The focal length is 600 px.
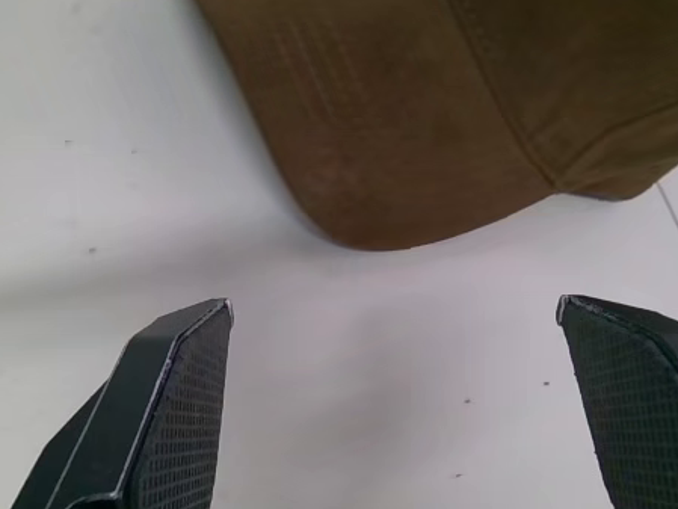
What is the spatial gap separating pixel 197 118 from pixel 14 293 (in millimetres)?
71

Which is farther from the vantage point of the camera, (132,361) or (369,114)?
(369,114)

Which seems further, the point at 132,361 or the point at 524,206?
the point at 524,206

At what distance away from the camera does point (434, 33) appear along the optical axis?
0.626 feet

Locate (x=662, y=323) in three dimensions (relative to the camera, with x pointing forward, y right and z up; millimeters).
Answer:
(80, 42, -9)

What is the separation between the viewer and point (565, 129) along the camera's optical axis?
199 millimetres

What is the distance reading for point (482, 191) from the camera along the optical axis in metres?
0.194

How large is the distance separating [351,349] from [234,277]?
0.036m

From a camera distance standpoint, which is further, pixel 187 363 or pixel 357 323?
pixel 357 323

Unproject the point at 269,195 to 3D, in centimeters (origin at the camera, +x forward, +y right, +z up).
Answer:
(17.1, -2.0, 1.7)

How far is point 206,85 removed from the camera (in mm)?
178

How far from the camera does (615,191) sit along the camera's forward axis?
0.225 meters

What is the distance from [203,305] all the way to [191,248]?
58mm

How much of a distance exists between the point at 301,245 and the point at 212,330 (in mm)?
81

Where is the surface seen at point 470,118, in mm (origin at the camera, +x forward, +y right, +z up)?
(192, 41, 42)

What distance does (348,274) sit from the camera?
0.560 feet

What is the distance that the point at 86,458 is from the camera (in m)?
0.059

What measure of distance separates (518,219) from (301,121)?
92 millimetres

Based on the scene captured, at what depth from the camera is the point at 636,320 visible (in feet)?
0.268

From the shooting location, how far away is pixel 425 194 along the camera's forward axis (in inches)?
7.27

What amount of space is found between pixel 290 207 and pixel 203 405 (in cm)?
9.8
